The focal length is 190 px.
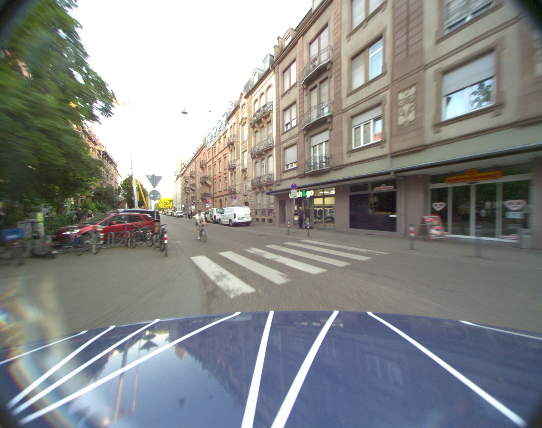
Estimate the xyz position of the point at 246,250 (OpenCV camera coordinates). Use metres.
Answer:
(-1.07, 1.47, 8.03)

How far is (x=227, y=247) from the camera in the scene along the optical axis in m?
8.89

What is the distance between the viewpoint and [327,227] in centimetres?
1341

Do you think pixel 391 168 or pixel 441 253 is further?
pixel 391 168

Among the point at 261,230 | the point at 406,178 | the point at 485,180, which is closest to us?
the point at 485,180

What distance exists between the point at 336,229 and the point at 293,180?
19.6 ft

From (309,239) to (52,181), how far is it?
12.8 m

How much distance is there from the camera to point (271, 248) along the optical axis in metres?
8.36

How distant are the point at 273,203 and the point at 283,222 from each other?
7.96ft

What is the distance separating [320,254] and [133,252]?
7.60 metres

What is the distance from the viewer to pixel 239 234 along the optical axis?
13616 millimetres

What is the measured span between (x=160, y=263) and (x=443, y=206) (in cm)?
1167

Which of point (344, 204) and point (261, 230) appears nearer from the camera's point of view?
point (344, 204)

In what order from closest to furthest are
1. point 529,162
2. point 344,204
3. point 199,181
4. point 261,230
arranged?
1. point 529,162
2. point 344,204
3. point 261,230
4. point 199,181

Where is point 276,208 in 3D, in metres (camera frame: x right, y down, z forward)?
(0.45, -0.75, 18.59)

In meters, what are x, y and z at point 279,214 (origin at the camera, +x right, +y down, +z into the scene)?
(0.71, -0.17, 18.19)

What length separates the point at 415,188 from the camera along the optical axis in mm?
8740

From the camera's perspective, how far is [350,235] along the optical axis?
10.9 metres

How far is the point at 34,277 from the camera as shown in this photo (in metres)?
4.81

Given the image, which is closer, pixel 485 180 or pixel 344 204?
pixel 485 180

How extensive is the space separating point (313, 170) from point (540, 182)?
970 centimetres

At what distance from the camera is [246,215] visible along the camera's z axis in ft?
60.5

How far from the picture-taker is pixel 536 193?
19.7ft
